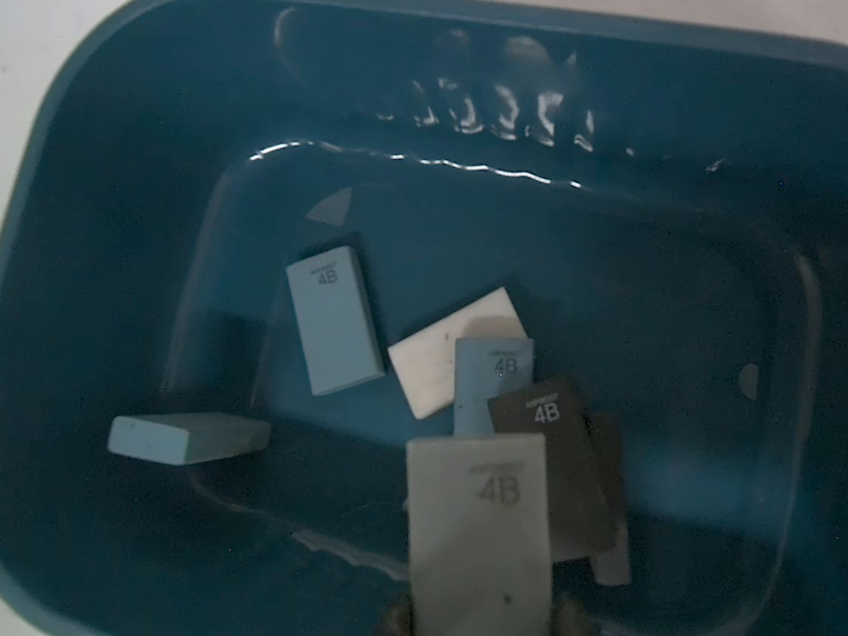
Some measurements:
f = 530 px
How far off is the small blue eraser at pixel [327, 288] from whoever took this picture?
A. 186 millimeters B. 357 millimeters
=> A.
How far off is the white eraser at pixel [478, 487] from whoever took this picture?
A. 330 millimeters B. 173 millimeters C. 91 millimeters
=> C.
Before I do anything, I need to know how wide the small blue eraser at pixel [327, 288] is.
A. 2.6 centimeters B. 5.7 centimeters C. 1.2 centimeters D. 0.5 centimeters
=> A.
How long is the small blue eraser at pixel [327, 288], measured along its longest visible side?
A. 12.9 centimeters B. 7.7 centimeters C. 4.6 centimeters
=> C.
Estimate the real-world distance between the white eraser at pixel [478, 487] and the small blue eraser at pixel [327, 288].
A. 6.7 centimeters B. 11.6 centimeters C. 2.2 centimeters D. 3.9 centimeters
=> B.
